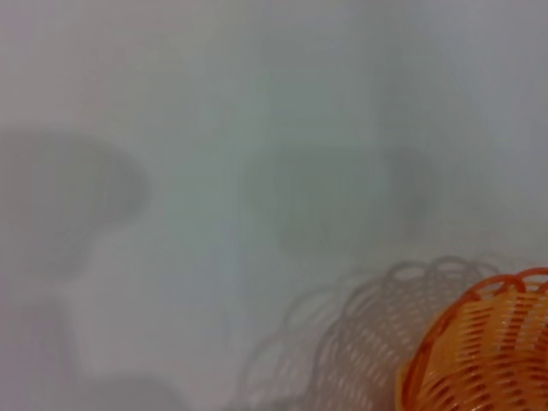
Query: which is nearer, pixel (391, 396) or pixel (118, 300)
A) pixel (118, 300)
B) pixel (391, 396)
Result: A
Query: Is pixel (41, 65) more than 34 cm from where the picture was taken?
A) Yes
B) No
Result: B
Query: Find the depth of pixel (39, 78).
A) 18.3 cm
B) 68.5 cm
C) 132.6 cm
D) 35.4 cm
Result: A
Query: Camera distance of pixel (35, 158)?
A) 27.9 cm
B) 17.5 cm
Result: B
